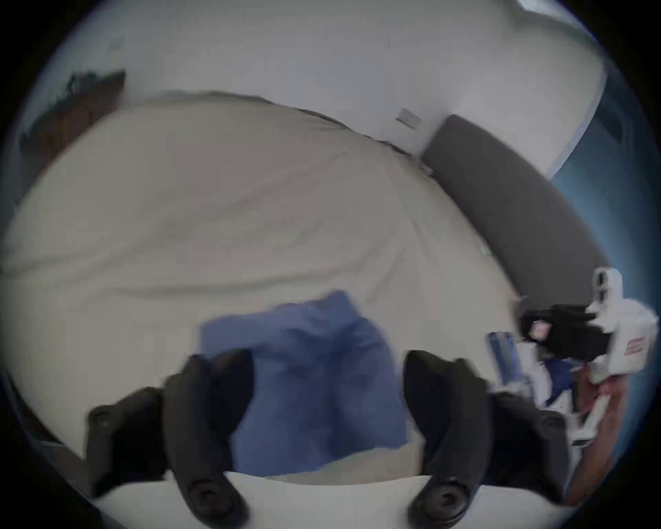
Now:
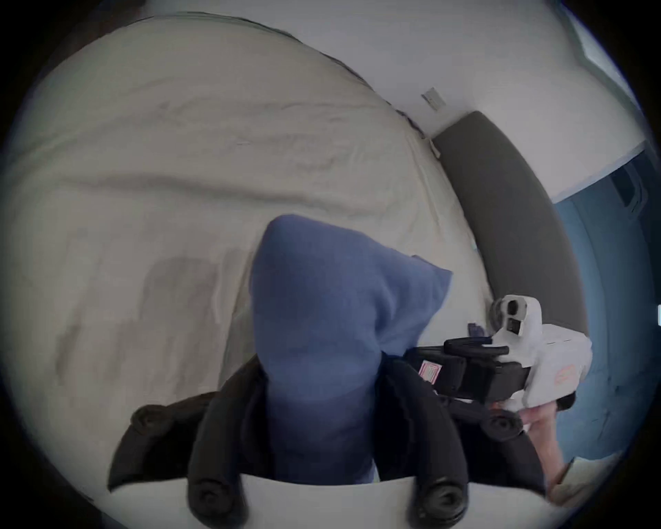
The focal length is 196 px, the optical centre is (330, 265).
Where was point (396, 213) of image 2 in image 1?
[375, 259]
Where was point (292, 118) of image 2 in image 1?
[268, 208]
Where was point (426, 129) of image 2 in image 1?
[412, 149]
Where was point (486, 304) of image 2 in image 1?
[512, 305]
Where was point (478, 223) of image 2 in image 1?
[484, 225]
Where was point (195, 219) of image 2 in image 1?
[211, 311]
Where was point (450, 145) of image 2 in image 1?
[439, 157]
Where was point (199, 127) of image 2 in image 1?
[200, 242]
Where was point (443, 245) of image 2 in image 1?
[439, 267]
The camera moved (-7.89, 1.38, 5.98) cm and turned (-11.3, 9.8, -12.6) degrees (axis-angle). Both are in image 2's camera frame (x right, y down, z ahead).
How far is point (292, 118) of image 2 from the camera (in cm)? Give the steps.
Same point in image 1: (268, 208)
Lens distortion: too large to triangulate
Depth by eye ≈ 22.1 cm
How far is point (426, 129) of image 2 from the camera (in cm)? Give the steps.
Same point in image 1: (412, 149)
Lens distortion: too large to triangulate
Depth by eye ≈ 109.0 cm
